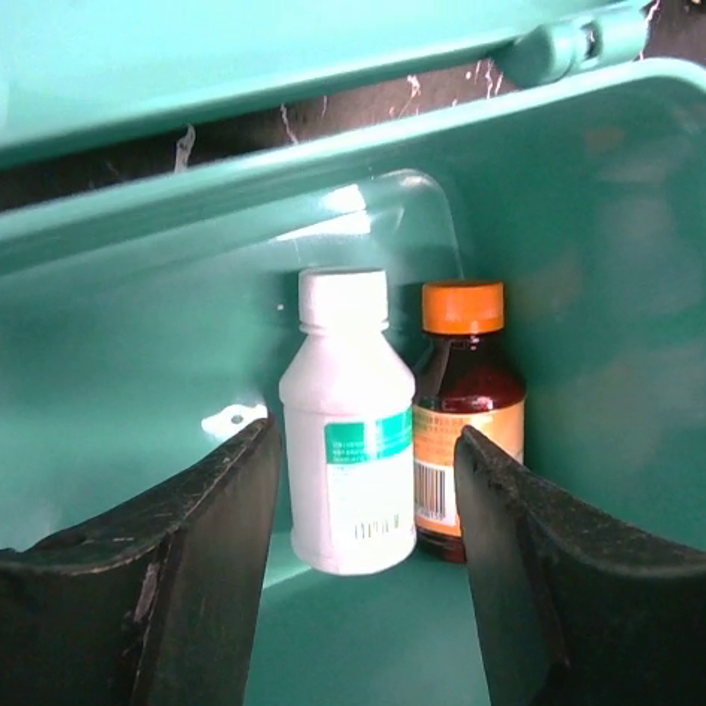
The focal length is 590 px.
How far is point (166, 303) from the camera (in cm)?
20.0
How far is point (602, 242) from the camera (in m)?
0.16
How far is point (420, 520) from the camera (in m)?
0.21
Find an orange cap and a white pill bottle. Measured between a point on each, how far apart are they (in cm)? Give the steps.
Orange cap: at (460, 306), depth: about 20.2 cm
White pill bottle: at (347, 387), depth: about 18.3 cm
Gap across the image: about 4.7 cm
Depth gap = 20.2 - 18.3 = 1.9 cm
Total distance = sqrt(gap across the image^2 + depth gap^2) = sqrt(4.7^2 + 1.9^2) = 5.1 cm
